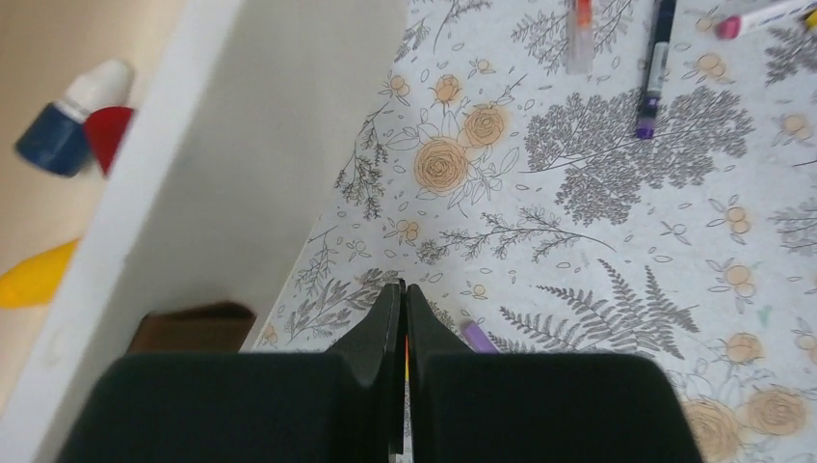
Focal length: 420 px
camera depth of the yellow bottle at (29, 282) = 161 millimetres
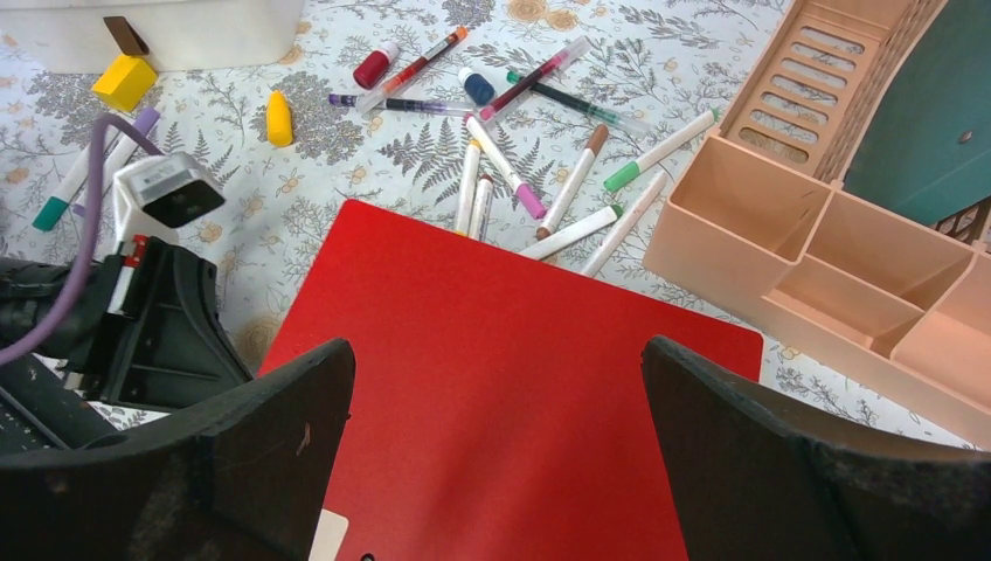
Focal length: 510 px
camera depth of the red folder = 295 millimetres
